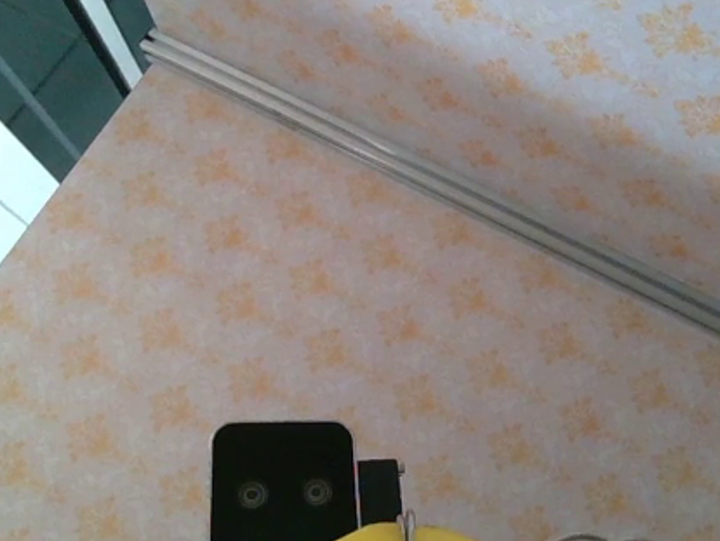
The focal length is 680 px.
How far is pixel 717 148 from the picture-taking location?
59.3 cm

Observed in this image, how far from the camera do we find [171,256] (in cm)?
86.5

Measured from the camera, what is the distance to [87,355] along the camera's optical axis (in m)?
0.824

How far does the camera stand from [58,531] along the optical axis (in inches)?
29.75

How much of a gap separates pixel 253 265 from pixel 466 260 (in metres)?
0.267

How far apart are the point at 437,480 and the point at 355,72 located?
0.477 meters

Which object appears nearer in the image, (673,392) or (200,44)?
(673,392)

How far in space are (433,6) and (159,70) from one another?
470mm

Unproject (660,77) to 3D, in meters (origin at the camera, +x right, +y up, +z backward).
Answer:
(0.253, 0.163, -0.560)

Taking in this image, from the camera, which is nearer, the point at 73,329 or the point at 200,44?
the point at 73,329

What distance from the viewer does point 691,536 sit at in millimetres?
732

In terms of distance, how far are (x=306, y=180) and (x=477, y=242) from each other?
0.235 meters

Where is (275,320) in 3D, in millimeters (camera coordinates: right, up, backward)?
(-101, -62, -833)

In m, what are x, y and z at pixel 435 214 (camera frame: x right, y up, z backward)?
(0.099, 0.071, -0.876)

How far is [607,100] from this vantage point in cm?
61.7

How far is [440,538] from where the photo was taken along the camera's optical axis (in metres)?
0.083

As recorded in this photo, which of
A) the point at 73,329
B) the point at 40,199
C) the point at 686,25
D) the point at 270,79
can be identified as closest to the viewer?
the point at 686,25

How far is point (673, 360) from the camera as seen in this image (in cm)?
80.3

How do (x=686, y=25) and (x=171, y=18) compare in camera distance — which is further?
(x=171, y=18)

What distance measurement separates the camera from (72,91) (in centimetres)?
337.5

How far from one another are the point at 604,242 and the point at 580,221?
0.044 meters

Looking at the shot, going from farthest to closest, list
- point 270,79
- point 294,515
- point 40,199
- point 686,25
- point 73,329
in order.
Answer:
point 40,199
point 270,79
point 73,329
point 686,25
point 294,515

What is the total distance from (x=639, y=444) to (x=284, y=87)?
0.630 metres
